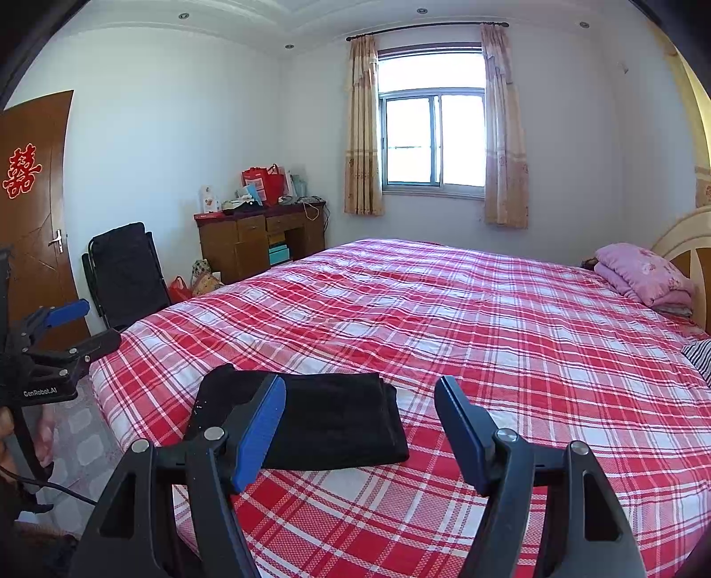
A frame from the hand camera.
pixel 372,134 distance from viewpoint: 214.4 cm
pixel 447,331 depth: 58.3 cm
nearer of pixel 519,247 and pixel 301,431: pixel 301,431
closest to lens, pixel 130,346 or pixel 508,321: pixel 130,346
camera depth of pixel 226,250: 193.3 cm
